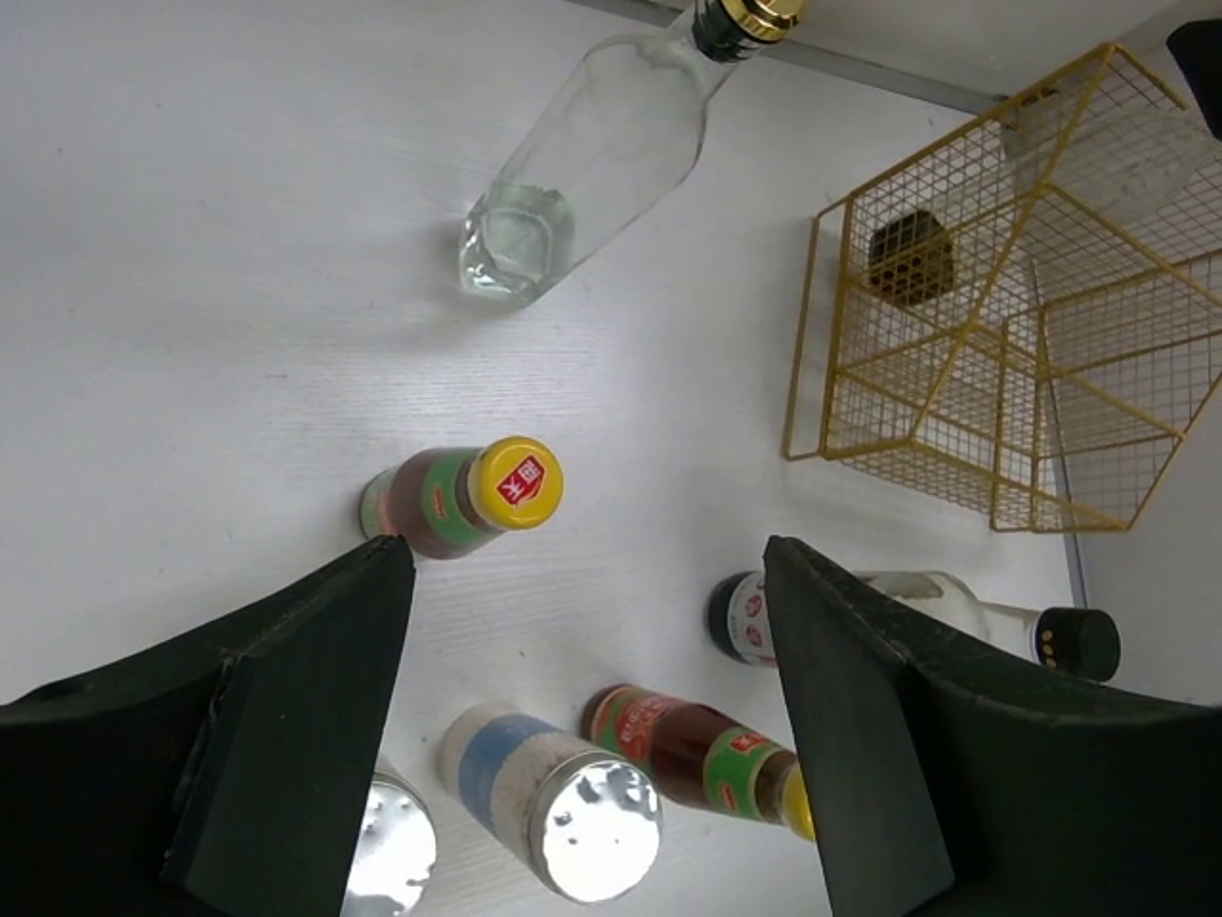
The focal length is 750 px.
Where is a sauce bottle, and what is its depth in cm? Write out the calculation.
Position in the image: (707, 763)
Edge pixels: (690, 804), (716, 710)
Size in the image = √((716 - 690)² + (804 - 710)²) = 98 px
Actual size ≈ 4.7 cm
Distance = focal length × actual size / size in the image = 750 × 4.7 / 98 = 36.0 cm
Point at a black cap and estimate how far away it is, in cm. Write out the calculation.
Position in the image: (1075, 639)
Edge pixels: (1035, 640), (1118, 647)
Size in the image = √((1118 - 1035)² + (647 - 640)²) = 83 px
Actual size ≈ 3.4 cm
Distance = focal length × actual size / size in the image = 750 × 3.4 / 83 = 30.7 cm
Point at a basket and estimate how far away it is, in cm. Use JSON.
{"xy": [1024, 358], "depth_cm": 72.4}
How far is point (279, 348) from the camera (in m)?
0.406
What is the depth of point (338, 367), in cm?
42.0
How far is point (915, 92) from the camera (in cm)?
70.8
